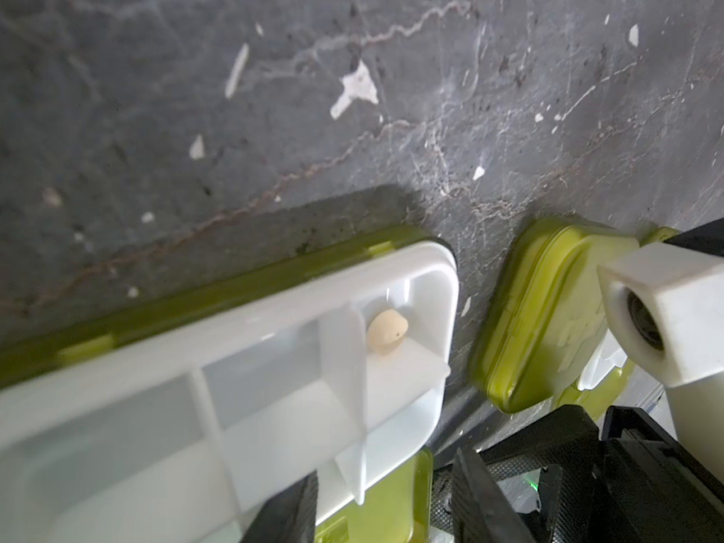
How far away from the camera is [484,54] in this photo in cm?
8.6

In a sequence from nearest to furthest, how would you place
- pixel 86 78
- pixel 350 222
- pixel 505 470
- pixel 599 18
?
pixel 86 78, pixel 350 222, pixel 599 18, pixel 505 470

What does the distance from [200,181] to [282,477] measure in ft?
0.183

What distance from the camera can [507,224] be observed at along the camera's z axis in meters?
0.122

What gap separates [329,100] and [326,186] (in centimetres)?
1.5

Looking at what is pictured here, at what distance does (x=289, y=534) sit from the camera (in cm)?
7.2

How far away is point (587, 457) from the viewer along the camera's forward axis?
141 mm

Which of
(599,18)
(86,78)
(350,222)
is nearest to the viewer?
(86,78)

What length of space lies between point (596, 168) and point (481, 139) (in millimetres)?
74

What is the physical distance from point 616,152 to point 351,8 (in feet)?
0.432

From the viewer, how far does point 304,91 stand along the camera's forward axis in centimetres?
6.7

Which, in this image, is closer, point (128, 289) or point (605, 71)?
point (128, 289)

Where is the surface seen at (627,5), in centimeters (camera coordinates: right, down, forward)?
(8.2, -7.7, 11.0)

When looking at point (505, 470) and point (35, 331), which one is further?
point (505, 470)

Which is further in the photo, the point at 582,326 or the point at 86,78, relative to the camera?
the point at 582,326

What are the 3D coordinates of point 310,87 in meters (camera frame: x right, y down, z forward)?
(-0.009, -0.031, 0.067)

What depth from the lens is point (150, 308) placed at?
0.067 metres

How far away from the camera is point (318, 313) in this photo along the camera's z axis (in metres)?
0.071

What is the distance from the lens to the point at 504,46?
8.9cm

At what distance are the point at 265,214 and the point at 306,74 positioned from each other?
0.081 ft

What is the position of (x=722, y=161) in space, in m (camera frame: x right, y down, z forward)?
(0.248, -0.071, 0.243)

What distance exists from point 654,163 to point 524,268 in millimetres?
111

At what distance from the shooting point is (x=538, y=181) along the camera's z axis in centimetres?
12.2
